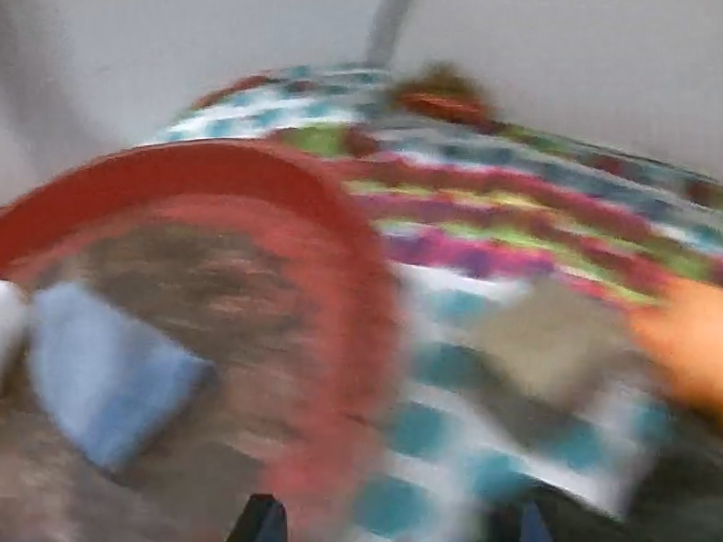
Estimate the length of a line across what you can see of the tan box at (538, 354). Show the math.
True size ≈ 5.5 cm
Edge pixels: (486, 407), (593, 301)
Size in pixels = √((593 - 486)² + (407 - 301)²) = 151 px
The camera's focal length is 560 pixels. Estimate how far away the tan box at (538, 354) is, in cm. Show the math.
Depth = focal length × true size / size in pixels = 560 × 5.5 / 151 = 20.4 cm
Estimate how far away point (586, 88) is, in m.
0.328
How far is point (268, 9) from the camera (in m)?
0.412
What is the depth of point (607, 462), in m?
0.203
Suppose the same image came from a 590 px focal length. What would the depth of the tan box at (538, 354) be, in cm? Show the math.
Depth = focal length × true size / size in pixels = 590 × 5.5 / 151 = 21.5 cm
